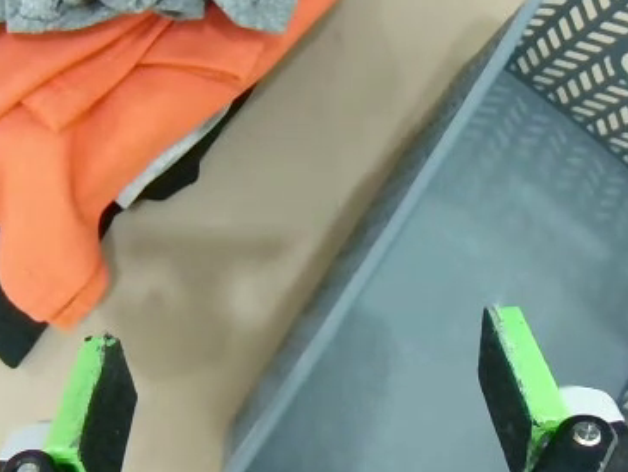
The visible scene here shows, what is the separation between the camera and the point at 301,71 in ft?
1.146

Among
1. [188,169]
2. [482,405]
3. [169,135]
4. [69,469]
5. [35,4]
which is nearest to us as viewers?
[69,469]

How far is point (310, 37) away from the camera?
352mm

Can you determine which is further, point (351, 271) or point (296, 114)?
point (296, 114)

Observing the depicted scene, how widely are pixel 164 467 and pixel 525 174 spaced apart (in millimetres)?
267

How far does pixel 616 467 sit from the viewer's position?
0.093 metres

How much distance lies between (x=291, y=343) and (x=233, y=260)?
0.071m

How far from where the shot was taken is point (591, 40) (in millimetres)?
300

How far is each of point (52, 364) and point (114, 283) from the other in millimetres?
56

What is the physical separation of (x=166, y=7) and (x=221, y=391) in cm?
19.7

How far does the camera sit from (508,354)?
12.2 cm

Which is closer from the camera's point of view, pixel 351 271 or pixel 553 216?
pixel 351 271

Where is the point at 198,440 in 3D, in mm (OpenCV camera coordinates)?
(-62, 109, 321)

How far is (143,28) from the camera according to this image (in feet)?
0.809

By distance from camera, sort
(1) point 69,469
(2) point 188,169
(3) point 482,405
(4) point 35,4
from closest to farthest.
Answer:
(1) point 69,469
(4) point 35,4
(2) point 188,169
(3) point 482,405

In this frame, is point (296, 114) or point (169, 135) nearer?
point (169, 135)

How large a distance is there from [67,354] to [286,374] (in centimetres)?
15.5

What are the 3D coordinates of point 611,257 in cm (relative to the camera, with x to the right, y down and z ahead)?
(18.9, 1.6, 36.9)

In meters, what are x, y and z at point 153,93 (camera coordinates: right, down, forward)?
(-0.069, -0.060, 0.260)

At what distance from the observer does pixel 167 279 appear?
326 mm

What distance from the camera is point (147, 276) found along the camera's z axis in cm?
32.4

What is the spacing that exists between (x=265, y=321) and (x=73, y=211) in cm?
12.4

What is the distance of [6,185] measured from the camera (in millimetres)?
246
